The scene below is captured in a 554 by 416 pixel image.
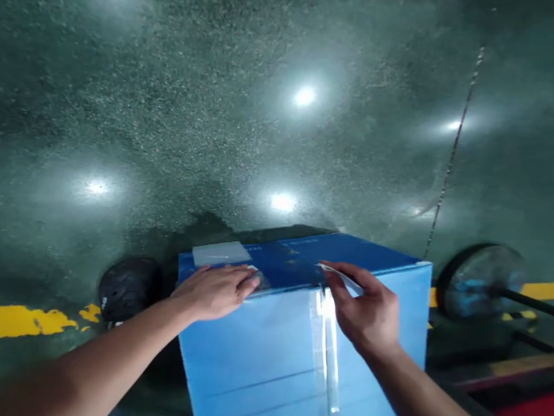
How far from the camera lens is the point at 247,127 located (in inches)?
22.14

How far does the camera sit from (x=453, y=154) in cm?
85.2

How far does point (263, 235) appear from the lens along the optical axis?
0.65 meters

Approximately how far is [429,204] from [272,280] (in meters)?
0.70

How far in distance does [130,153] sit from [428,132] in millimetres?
839

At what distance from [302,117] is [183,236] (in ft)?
1.63

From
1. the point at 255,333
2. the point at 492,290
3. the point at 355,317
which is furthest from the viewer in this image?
the point at 492,290

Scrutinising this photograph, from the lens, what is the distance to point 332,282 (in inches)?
13.70

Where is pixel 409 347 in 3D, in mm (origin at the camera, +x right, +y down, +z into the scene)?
(250, 359, 518)

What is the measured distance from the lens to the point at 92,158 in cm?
45.4

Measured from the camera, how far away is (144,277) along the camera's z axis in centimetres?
51.0

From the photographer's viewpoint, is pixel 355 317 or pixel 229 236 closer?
pixel 355 317

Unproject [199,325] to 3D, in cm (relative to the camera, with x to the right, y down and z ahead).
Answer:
(-11.4, 22.7, 34.3)

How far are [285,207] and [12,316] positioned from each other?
71.4cm

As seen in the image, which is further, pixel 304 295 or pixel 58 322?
pixel 58 322

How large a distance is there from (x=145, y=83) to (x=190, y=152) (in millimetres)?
202

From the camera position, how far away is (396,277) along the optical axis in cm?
46.4

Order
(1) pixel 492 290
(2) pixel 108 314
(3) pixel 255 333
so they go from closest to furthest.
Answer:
(3) pixel 255 333 → (2) pixel 108 314 → (1) pixel 492 290

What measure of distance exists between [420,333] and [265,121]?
684mm

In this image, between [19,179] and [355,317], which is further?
[19,179]

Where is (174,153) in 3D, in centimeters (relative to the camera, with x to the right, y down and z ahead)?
(-23.5, -16.5, 51.3)

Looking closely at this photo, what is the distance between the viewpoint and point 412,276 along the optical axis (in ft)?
1.58

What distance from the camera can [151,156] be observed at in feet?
1.63
